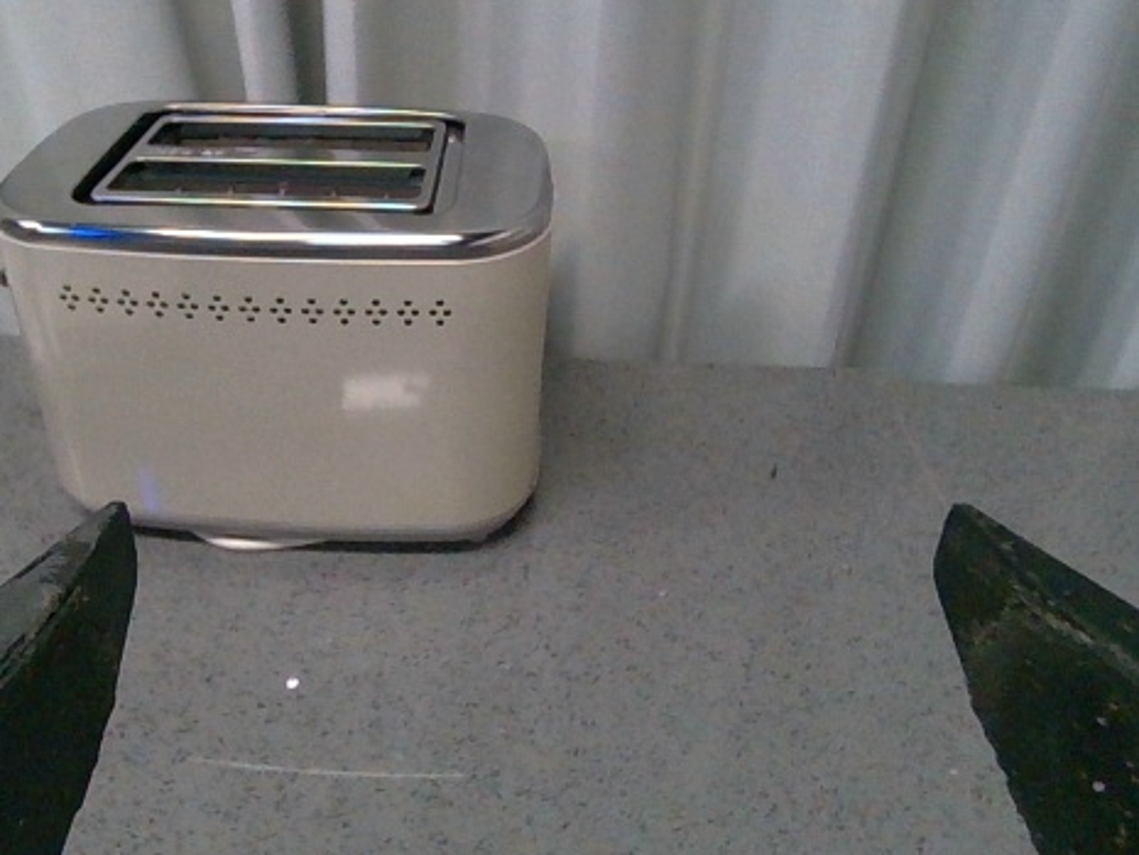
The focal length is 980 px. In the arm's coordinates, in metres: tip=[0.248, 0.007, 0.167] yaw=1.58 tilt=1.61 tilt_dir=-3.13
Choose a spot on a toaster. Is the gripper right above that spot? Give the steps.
Toaster: pixel (278, 349)
Where the gripper would land: below the picture
Error right in the picture ≈ -0.081 m
Error up in the picture ≈ 0.287 m
Picture right, in the arm's axes = (cos(yaw), sin(yaw)) = (cos(1.58), sin(1.58)) = (-0.009, 1.000)
Picture up, in the arm's axes = (-sin(yaw), cos(yaw)) = (-1.000, -0.009)
Move = error right × picture right + error up × picture up = -0.081 × (-0.009, 1.000) + 0.287 × (-1.000, -0.009) = (-0.286, -0.084) m
Target = tip + move = (0.248, 0.007) + (-0.286, -0.084) = (-0.038, -0.077) m
Distance to move = √((-0.286)² + (-0.084)²) = 0.298 m
Lined up (within 0.02 m)? 0.298 ≥ 0.02, so no
